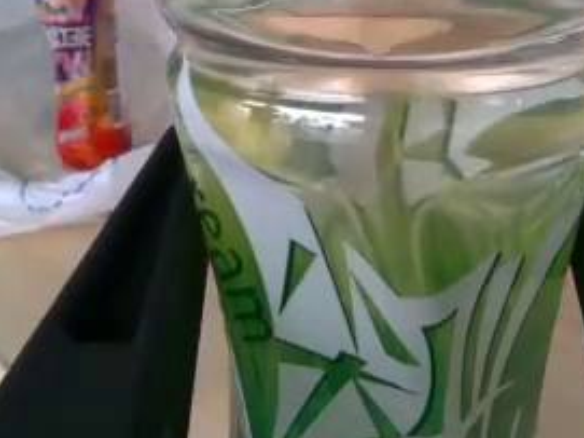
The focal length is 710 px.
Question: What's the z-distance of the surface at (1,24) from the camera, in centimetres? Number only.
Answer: 69.1

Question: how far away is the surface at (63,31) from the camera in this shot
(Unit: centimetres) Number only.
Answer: 61.2

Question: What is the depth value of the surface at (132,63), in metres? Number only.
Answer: 0.699

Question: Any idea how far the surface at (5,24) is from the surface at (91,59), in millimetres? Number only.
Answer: 131

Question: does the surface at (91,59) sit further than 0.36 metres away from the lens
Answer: yes

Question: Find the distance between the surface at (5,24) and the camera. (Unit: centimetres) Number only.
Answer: 69.5

